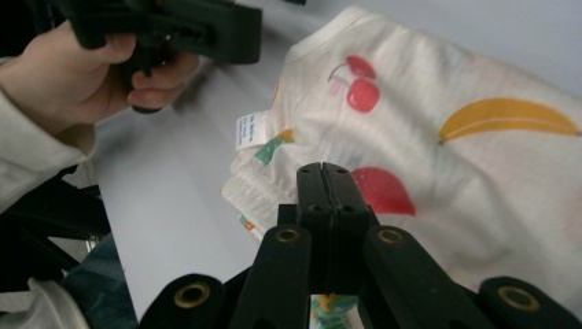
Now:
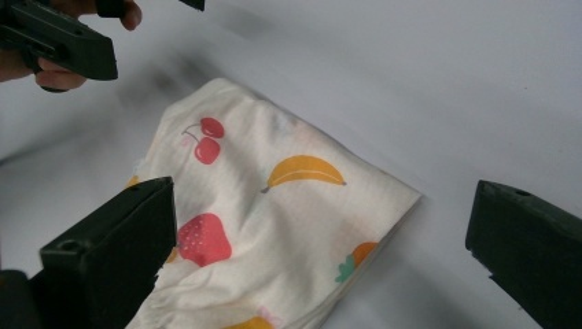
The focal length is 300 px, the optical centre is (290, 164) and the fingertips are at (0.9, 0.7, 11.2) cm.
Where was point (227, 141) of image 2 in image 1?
[382, 83]
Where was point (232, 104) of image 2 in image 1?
[382, 37]
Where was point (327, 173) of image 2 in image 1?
[543, 120]
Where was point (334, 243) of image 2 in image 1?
[571, 215]
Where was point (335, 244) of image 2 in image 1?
[574, 217]
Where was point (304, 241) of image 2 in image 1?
[515, 212]
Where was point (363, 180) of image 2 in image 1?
out of view
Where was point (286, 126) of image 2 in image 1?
[460, 61]
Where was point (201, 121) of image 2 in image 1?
[347, 60]
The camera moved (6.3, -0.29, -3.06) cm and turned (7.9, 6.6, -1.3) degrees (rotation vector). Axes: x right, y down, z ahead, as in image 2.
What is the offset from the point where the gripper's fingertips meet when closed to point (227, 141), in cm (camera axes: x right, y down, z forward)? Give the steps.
Same point in image 1: (382, 83)
Lens distortion: small
With the camera's turn undone = (382, 83) rotated by (-7.9, -6.6, 1.3) degrees = (345, 129)
Shift in x = 345 − 227 = 118 px
Pixels from centre = 345 − 290 = 55 px
Depth = (focal length × move right − pixels from centre × move ahead) ÷ shift = (300 × 6.3 − 55 × (-3.06)) ÷ 118 = (1890 − (-168.3)) ÷ 118 = 2058.3 ÷ 118 = 17.4 cm
Right of the camera = (x − centre x) × depth ÷ focal length = (227 − 290) × 17.4 ÷ 300 = -3.7 cm
Down from the camera = (y − centre y) × depth ÷ focal length = (141 − 164) × 17.4 ÷ 300 = -1.3 cm
From the fingertips = (right, down, depth) − fingertips = (-3.7, -1.3, 17.4) − (0.9, 0.7, 11.2) = (-4.6, -2.0, 6.2) cm
Is that point where the fingertips would close? no
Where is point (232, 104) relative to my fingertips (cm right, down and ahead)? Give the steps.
Same point in image 1: (382, 37)
Lens distortion: small
With the camera's turn undone = (382, 37) rotated by (-7.9, -6.6, 1.3) degrees = (344, 88)
Shift in x = 344 − 232 = 112 px
Pixels from centre = 344 − 290 = 54 px
Depth = (focal length × move right − pixels from centre × move ahead) ÷ shift = (300 × 6.3 − 54 × (-3.06)) ÷ 112 = (1890 − (-165.24)) ÷ 112 = 2055.24 ÷ 112 = 18.4 cm
Right of the camera = (x − centre x) × depth ÷ focal length = (232 − 290) × 18.4 ÷ 300 = -3.6 cm
Down from the camera = (y − centre y) × depth ÷ focal length = (104 − 164) × 18.4 ÷ 300 = -3.7 cm
From the fingertips = (right, down, depth) − fingertips = (-3.6, -3.7, 18.4) − (0.9, 0.7, 11.2) = (-4.5, -4.4, 7.2) cm
Is that point where the fingertips would close? no
